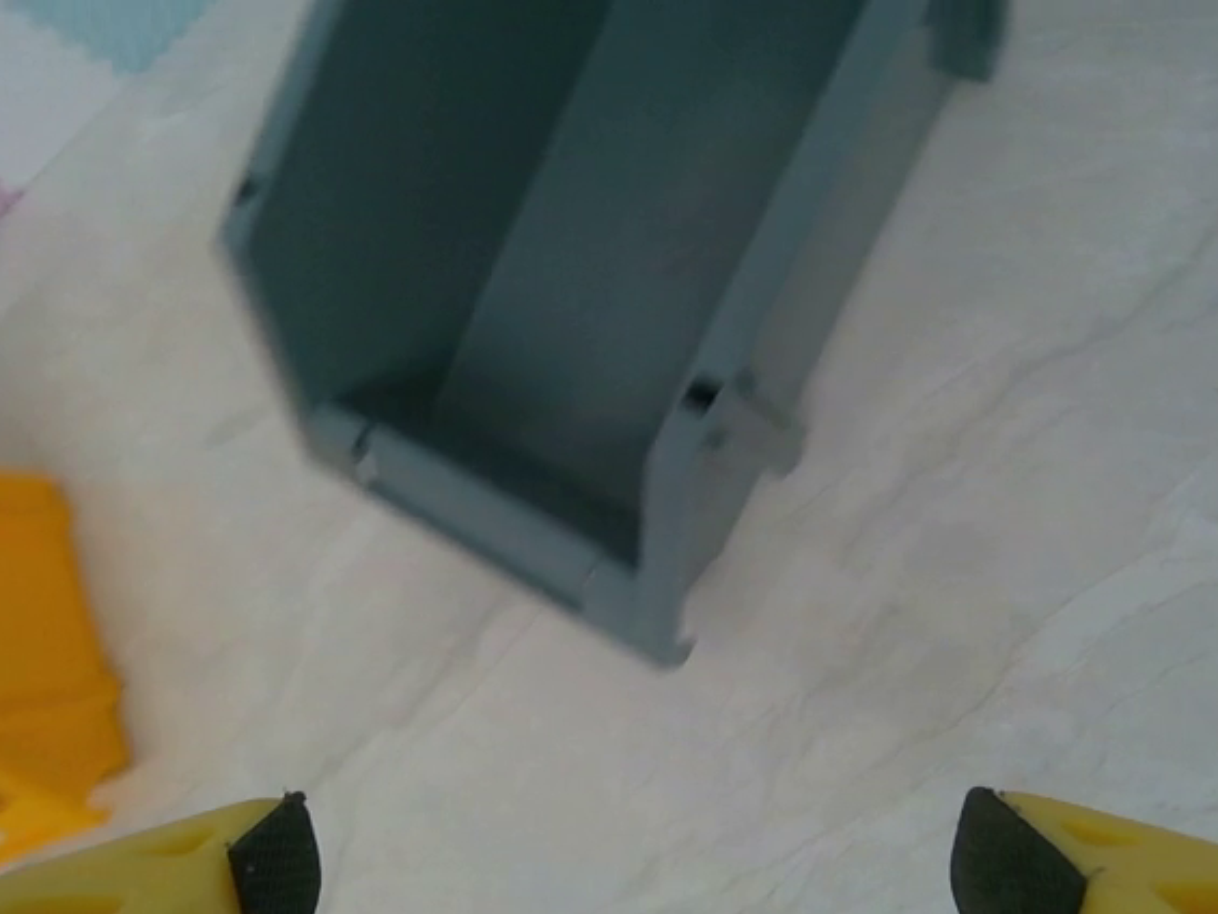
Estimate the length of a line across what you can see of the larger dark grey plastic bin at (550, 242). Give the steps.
Actual size ≈ 17.4 cm
Edges: (293, 65), (828, 331)
Size in pixels = √((828 − 293)² + (331 − 65)²) = 597 px
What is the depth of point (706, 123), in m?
0.30
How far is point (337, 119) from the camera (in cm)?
23.6
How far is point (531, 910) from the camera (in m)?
0.32
